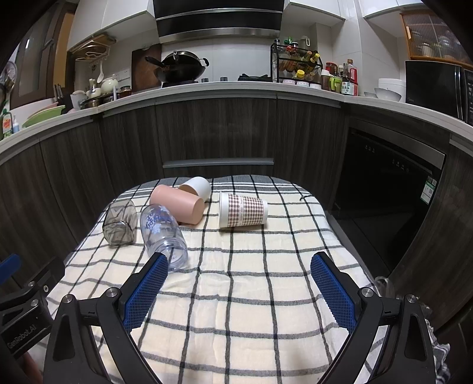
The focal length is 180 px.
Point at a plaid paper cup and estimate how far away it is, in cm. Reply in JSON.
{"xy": [237, 211], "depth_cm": 33.1}
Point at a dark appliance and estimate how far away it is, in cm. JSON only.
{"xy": [390, 176], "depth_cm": 52.1}
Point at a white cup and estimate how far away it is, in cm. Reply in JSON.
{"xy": [197, 185], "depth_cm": 39.7}
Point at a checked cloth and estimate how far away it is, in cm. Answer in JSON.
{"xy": [245, 314], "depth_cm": 20.6}
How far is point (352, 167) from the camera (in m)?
0.786
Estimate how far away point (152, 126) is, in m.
0.777
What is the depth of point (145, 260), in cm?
28.0
